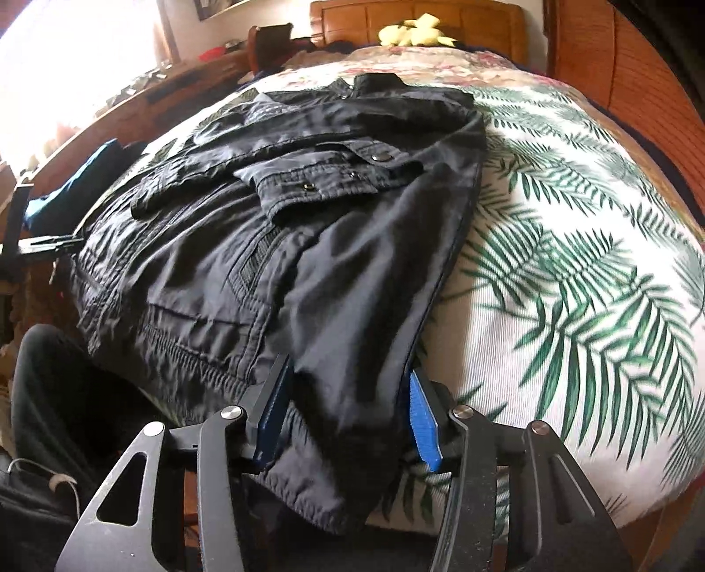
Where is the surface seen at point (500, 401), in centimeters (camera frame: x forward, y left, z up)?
(10.1, -7.1, -4.9)

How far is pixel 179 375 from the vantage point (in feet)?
0.454

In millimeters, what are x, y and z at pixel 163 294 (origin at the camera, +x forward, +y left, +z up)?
(158, 125, -1)

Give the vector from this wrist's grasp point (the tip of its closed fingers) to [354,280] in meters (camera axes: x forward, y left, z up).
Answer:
(0.010, -0.004, 0.043)

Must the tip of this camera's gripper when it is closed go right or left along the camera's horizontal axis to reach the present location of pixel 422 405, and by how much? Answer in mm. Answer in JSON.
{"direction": "right", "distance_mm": 25}

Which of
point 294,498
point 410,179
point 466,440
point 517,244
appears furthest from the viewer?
point 410,179

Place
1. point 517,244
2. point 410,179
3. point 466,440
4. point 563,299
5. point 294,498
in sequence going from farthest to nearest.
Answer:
point 410,179
point 517,244
point 563,299
point 294,498
point 466,440

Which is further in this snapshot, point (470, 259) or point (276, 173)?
point (276, 173)

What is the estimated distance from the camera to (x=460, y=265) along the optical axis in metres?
0.149

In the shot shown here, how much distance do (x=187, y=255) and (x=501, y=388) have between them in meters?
0.212

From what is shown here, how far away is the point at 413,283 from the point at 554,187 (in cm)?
21.4

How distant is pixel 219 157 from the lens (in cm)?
25.9

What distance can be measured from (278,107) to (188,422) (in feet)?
1.714

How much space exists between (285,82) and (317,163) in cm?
96.7

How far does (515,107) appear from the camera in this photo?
0.357 metres

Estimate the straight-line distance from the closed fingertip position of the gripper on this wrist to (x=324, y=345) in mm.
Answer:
17

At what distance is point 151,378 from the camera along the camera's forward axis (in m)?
0.145

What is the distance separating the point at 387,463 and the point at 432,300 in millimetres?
79

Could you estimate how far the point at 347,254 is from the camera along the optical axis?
14.9 centimetres

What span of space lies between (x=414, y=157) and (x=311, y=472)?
246 millimetres

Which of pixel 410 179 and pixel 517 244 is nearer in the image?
pixel 517 244

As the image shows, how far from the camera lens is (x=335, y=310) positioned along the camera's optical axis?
132 millimetres

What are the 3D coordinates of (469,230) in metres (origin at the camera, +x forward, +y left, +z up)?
(0.170, -0.087, 0.043)

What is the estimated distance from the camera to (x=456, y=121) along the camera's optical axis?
10.04 inches

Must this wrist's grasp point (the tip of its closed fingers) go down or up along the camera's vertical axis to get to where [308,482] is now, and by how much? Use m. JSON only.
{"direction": "down", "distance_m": 0.042}

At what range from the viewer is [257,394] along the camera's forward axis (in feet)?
0.275

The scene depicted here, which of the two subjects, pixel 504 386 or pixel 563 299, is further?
pixel 563 299
